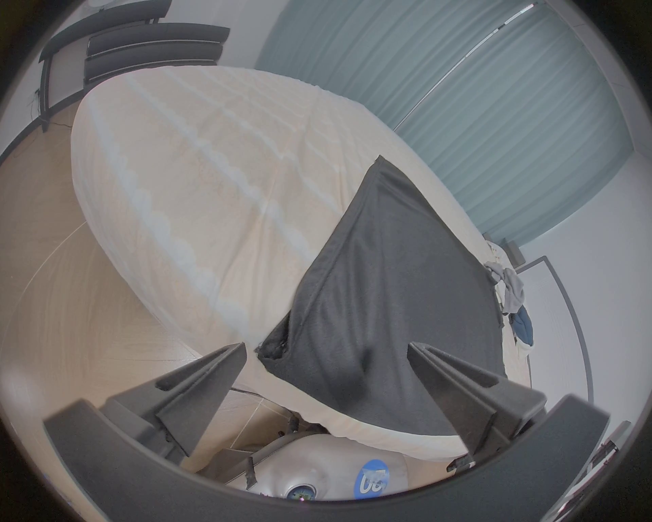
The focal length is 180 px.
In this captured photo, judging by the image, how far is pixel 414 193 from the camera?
1.146ft

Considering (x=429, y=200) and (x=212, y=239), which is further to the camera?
(x=429, y=200)

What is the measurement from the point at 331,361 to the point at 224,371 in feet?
0.222

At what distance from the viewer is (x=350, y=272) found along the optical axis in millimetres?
151

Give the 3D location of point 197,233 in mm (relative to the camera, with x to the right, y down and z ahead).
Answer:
(-85, -19, 103)

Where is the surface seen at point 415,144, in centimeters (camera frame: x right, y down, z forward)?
(75.7, -97.3, 121.1)

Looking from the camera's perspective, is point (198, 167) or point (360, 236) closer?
point (198, 167)

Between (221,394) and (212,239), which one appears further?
(212,239)

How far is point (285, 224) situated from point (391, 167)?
324 millimetres

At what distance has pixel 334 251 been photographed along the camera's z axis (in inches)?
6.05

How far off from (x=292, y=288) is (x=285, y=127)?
241 millimetres

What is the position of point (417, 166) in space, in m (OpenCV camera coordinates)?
(0.438, -0.443, 0.713)

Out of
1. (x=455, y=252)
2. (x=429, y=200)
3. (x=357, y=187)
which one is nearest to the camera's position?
(x=357, y=187)

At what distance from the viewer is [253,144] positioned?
0.167m

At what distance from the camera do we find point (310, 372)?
10.3 centimetres

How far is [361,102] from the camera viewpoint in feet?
3.778

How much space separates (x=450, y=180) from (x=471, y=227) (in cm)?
63.0

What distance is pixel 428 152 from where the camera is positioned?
120.2 cm

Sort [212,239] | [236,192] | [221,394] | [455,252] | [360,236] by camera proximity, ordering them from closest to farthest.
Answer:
[221,394], [212,239], [236,192], [360,236], [455,252]

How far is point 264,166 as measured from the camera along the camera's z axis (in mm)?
160

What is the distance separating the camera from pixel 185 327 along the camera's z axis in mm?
102

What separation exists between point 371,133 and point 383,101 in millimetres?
1070

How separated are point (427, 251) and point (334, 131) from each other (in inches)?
11.94
